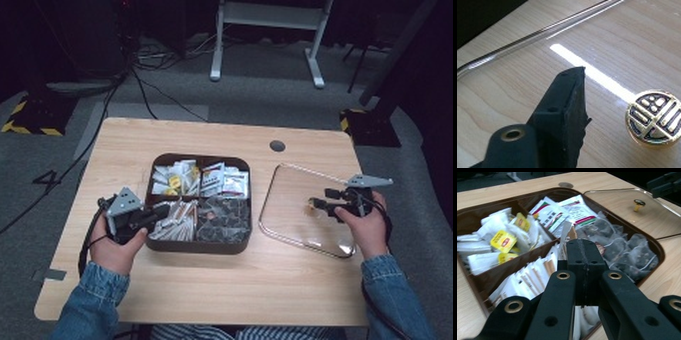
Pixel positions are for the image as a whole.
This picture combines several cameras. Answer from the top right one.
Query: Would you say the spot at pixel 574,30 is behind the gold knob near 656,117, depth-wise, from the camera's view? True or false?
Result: True
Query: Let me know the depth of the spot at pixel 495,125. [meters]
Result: Roughly 0.191 meters.
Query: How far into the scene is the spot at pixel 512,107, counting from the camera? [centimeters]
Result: About 19.6 centimeters.
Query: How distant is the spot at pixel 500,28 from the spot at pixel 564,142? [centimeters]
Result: It's about 19.3 centimeters.
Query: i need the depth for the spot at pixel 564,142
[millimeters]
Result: I'd say 74 millimeters.
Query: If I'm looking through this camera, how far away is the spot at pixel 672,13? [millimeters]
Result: About 210 millimeters from the camera.
